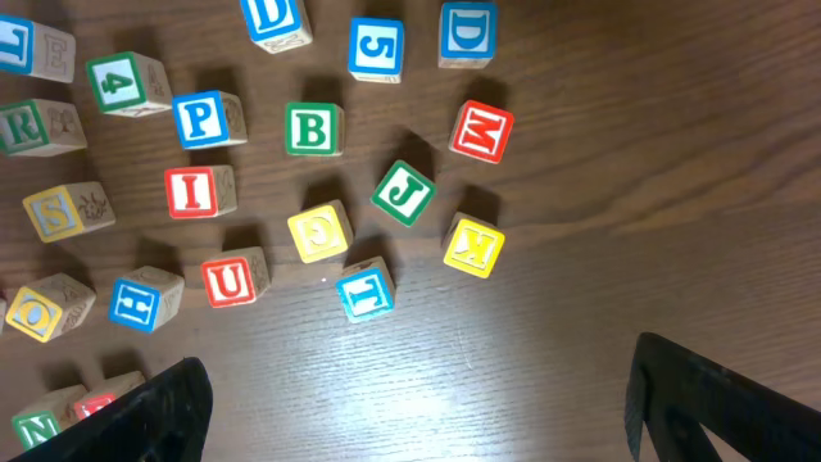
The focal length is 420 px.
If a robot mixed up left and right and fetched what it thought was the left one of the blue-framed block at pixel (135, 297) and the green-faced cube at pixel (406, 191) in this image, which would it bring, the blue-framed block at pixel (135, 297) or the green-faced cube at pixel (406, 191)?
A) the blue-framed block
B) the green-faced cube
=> B
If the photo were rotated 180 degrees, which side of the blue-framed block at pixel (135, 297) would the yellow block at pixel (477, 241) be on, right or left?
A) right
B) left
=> B
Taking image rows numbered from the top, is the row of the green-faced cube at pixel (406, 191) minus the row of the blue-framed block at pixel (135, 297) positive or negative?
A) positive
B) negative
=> B
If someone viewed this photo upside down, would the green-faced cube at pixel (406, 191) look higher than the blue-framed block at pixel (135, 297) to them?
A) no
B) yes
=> A
